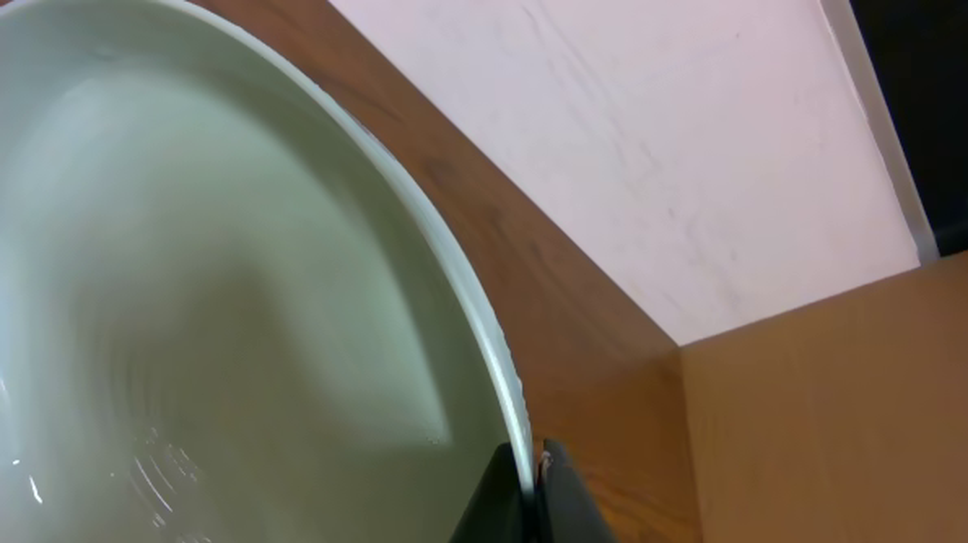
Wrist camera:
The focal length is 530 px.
Prompt: Describe the move, relative to the hand, that would put the fingertips at the mint-white plate near [194, 293]. (Unit: mm)
Response: 86 left, 12 up, 55 forward

